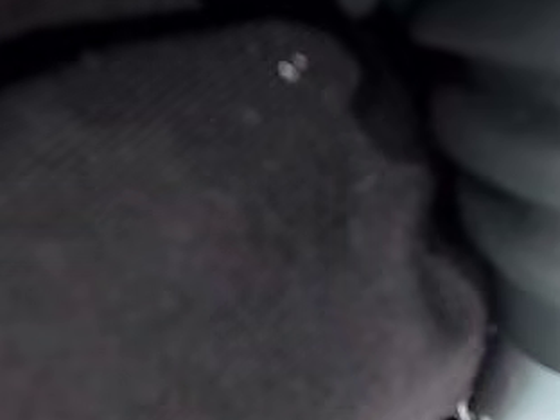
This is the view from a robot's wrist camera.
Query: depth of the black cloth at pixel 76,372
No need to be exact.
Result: About 0.06 metres.
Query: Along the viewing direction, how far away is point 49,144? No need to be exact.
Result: About 0.06 metres.
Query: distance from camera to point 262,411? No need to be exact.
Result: About 0.06 metres.
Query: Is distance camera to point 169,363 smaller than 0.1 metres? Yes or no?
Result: Yes.
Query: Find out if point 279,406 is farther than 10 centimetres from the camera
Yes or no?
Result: No.
